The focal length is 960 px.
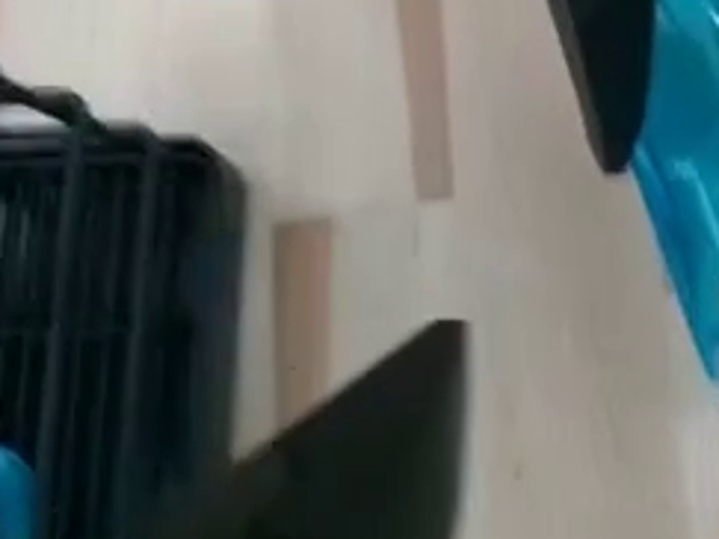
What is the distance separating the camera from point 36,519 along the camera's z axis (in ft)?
0.70

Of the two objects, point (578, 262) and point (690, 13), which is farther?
point (578, 262)

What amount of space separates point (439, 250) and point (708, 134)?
85 millimetres

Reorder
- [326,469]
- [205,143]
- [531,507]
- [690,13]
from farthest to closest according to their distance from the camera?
1. [205,143]
2. [531,507]
3. [690,13]
4. [326,469]

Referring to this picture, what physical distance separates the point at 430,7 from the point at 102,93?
3.36 inches

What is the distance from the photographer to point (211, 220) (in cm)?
22.1

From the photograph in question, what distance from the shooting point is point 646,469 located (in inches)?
7.38

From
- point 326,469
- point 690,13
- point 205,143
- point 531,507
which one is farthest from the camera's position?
point 205,143

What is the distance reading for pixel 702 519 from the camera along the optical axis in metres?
0.18

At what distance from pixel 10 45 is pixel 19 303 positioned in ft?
0.23

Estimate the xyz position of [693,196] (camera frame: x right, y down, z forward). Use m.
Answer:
(0.048, -0.010, 0.133)

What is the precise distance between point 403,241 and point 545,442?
0.174ft

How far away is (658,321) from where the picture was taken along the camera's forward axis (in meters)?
0.19

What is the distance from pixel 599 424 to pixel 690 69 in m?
0.08

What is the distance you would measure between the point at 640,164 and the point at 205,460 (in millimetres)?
117

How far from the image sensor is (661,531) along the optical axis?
0.606 ft

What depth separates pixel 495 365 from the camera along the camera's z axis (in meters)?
0.20

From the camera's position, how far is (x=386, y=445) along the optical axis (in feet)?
0.25

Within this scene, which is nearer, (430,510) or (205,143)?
(430,510)

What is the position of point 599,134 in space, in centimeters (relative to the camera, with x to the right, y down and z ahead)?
(3.6, -2.0, 14.0)

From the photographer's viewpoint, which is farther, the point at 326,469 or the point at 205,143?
the point at 205,143

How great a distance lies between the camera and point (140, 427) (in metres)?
0.21

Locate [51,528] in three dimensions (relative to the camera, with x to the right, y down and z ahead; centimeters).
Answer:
(-6.2, 5.3, 21.7)
